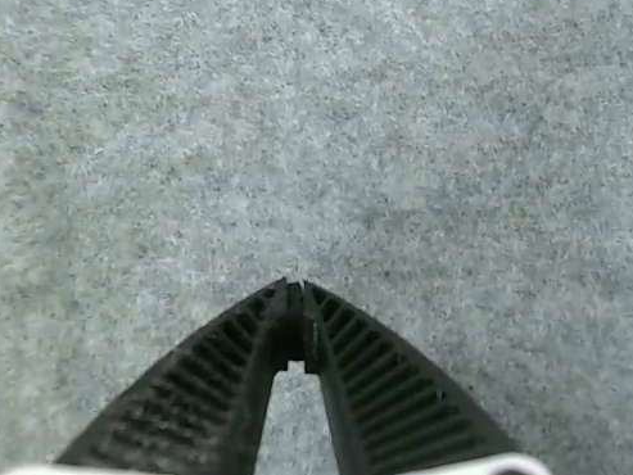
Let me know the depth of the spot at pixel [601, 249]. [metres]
0.176 m
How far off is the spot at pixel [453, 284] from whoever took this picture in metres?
0.175 m
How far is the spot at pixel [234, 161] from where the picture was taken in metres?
0.186 m
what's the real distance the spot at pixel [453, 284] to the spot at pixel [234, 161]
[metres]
0.079 m
